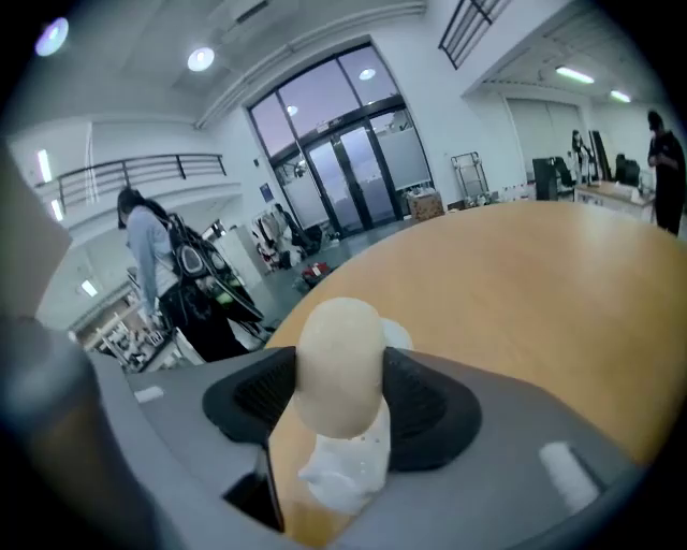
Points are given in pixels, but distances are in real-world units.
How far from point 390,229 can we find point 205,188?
145.95 inches

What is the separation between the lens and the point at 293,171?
3.181 meters

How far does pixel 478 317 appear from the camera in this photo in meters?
0.142

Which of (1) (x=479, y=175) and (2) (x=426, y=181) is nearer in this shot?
(1) (x=479, y=175)

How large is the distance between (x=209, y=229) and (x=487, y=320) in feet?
15.615

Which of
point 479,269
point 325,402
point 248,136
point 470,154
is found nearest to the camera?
point 325,402

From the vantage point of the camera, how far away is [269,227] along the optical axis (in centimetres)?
321.7

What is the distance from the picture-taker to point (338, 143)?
2.839 m

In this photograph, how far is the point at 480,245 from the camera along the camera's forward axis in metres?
0.249

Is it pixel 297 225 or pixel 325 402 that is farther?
pixel 297 225

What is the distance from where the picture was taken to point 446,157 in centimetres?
227.0

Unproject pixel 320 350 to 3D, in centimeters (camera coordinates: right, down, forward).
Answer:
(-1.3, 4.8, 9.2)

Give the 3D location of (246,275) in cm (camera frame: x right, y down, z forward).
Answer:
(-225.5, 10.5, 347.4)

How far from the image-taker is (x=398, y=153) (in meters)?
2.693

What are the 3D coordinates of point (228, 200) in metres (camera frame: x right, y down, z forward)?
(-2.624, -1.622, 3.092)

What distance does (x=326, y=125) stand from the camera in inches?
104.21

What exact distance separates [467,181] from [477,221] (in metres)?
3.071

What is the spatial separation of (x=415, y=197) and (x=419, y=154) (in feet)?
3.153

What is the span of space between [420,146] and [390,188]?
1.049 metres

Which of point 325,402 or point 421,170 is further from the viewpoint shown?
point 421,170

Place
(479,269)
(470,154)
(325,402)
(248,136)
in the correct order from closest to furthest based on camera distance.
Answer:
1. (325,402)
2. (479,269)
3. (470,154)
4. (248,136)

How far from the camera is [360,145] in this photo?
9.156 ft

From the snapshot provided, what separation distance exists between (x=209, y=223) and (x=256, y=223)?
1299mm
